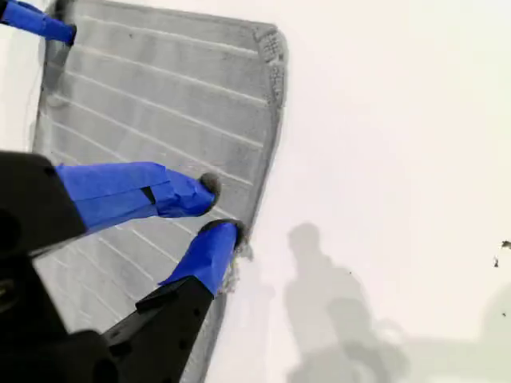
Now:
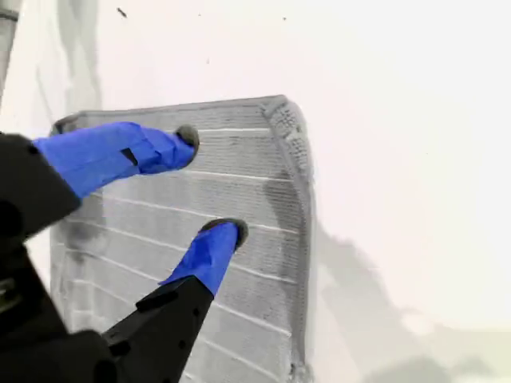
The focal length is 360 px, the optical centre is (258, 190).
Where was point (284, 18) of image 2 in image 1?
out of view
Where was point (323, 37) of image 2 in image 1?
out of view
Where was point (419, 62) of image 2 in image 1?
out of view
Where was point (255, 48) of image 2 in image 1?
out of view
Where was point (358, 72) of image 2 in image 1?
out of view
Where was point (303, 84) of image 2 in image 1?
out of view
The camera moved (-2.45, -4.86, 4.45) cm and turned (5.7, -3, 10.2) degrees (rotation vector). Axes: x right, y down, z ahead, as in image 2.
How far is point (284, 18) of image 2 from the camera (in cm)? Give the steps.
In image 1: out of view, so can't triangulate
Depth by eye ≈ 17.2 cm
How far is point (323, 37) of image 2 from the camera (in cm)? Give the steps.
In image 1: out of view, so can't triangulate
Depth by eye ≈ 15.8 cm
